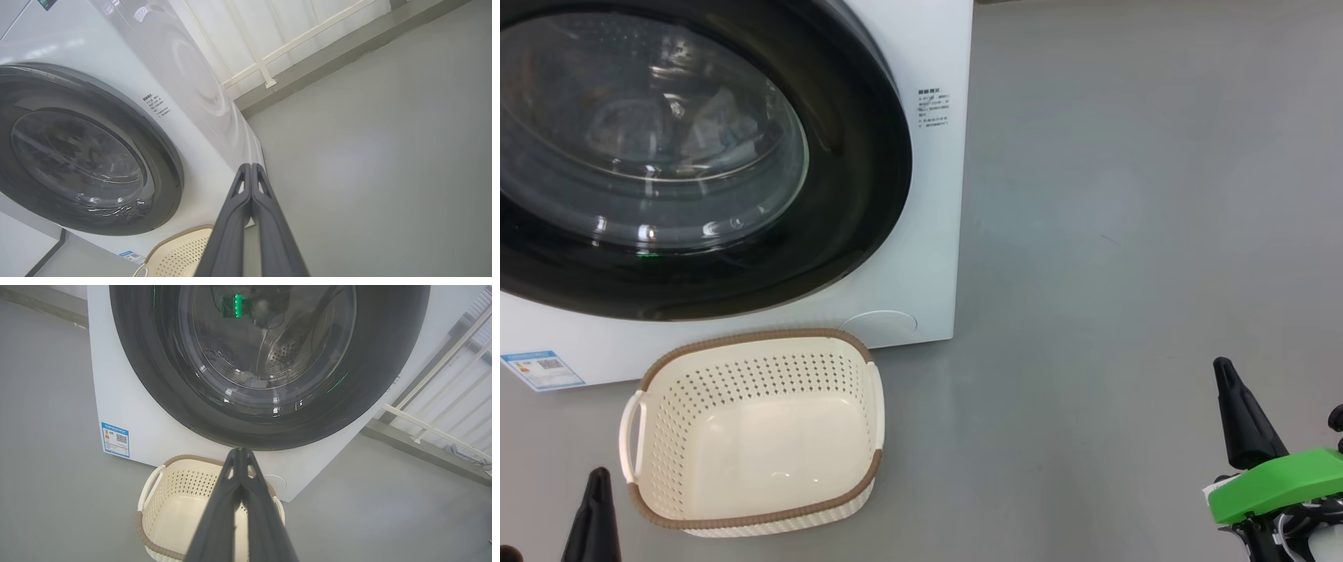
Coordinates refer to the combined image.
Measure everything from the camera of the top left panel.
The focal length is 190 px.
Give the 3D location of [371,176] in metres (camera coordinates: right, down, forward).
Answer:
(0.371, 0.065, 0.546)

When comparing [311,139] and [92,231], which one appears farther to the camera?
[311,139]

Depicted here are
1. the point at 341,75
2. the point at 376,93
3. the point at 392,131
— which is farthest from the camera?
the point at 341,75

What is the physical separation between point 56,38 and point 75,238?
1.633 metres

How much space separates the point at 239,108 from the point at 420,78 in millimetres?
907

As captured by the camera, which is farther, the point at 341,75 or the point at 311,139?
the point at 341,75

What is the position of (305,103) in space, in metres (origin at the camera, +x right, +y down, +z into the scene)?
(0.333, -0.278, 1.033)

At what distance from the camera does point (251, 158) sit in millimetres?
676

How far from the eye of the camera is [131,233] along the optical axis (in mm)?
557

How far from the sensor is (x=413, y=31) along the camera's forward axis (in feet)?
3.158

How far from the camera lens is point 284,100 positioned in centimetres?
119.3

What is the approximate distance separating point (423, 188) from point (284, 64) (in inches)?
43.50

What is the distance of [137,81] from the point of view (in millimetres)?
338

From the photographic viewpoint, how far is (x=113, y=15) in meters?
0.293

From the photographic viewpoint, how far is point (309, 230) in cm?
53.2

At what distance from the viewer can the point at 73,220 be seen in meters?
0.524

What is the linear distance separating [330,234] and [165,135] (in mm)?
478
